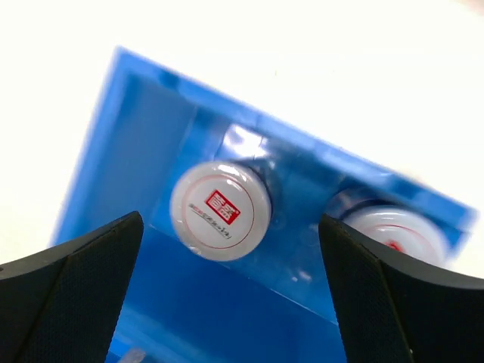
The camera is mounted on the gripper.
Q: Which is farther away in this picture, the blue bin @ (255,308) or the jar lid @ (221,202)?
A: The blue bin, I'd say.
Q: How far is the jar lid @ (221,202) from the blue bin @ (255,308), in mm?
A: Somewhere around 119 millimeters.
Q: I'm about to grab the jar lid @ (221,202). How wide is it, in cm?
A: Best guess: 6.3 centimeters.
